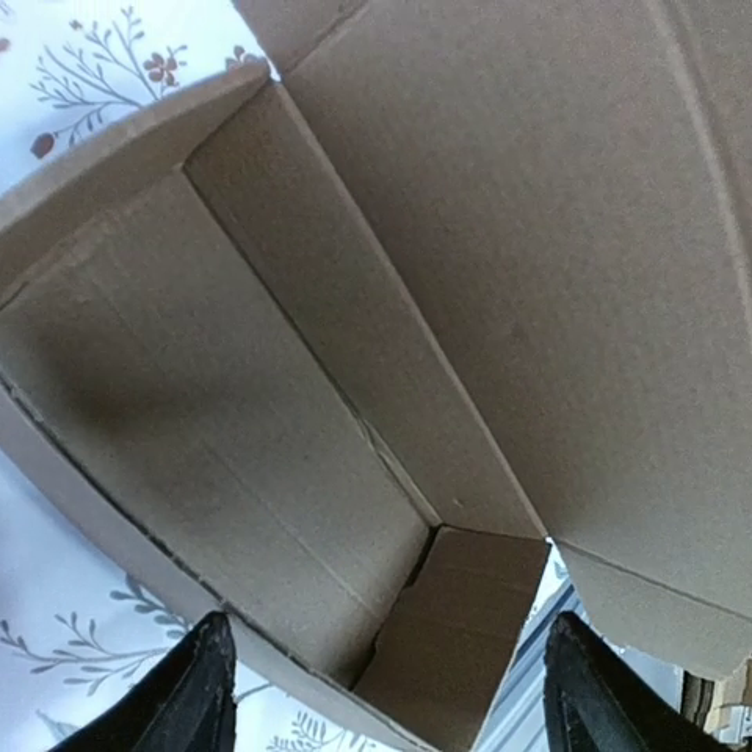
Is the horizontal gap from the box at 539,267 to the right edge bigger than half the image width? no
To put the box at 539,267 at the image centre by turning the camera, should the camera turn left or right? right
